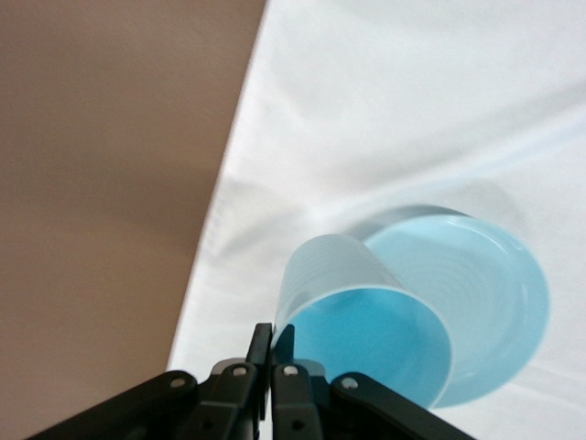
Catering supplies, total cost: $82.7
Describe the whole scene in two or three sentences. A light blue cup lies tipped on its side against a light blue plate on a white cloth. A plain brown surface fills the left side of the view. The black jaws of a gripper reach in from the bottom, close to the cup.
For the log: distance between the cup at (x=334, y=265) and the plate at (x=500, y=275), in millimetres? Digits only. 195
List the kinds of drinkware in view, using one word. Cup
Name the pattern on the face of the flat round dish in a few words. Faint concentric rings
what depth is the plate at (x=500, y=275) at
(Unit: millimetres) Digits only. 294
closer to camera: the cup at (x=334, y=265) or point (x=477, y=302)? cup at (x=334, y=265)
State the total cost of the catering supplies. $82.7
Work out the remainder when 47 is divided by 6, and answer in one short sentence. The remainder is 5.
